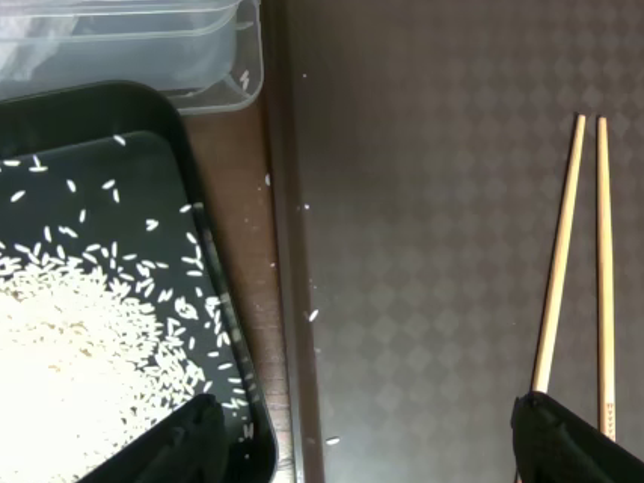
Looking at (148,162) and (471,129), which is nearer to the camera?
(148,162)

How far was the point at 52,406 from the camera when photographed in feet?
0.763

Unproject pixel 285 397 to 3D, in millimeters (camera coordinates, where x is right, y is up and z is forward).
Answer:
(-18, -79, 249)

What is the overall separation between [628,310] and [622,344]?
2.1 centimetres

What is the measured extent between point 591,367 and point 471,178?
0.132 meters

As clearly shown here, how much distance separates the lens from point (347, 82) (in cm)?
26.2

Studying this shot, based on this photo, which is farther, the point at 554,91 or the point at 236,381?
the point at 554,91

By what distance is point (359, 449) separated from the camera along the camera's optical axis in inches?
9.88

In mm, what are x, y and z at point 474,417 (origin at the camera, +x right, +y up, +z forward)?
(84, -96, 260)

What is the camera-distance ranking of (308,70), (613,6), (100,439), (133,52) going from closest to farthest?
1. (133,52)
2. (100,439)
3. (308,70)
4. (613,6)

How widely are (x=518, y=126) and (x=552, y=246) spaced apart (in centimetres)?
7.3

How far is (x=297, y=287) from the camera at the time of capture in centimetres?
25.2

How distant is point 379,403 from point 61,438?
0.150 meters

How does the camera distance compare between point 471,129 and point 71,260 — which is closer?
point 71,260

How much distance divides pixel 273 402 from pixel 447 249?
0.397 ft

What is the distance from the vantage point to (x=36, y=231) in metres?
0.237

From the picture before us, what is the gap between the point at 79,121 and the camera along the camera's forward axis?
8.92 inches

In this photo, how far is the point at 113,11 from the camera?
0.518 ft

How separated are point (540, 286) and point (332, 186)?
0.132m

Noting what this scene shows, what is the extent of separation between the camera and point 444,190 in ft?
0.872

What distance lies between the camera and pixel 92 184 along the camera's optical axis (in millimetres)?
242

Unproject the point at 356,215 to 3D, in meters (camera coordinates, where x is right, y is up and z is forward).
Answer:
(0.019, 0.014, 0.258)

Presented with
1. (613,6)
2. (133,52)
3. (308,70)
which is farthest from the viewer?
(613,6)
